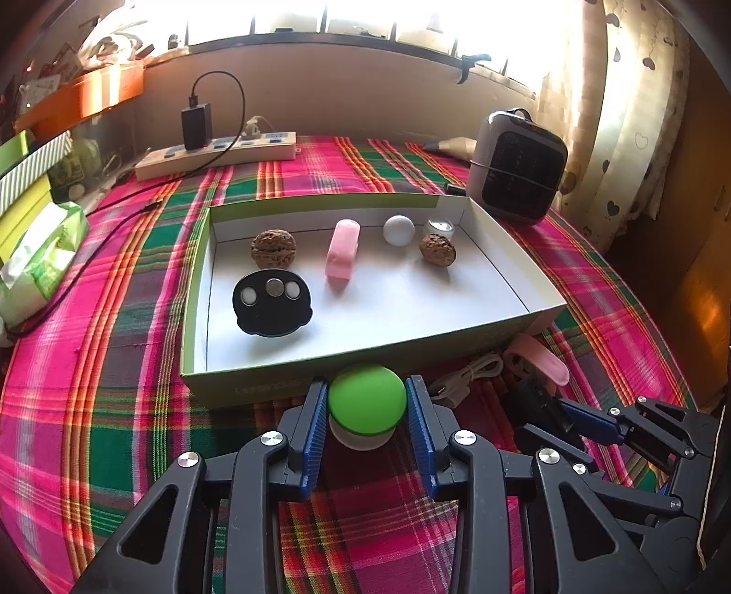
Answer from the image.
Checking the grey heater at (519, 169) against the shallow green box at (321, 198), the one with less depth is the shallow green box.
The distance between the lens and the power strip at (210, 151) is 31.9 cm.
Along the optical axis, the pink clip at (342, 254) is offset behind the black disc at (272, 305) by 3.5 cm.
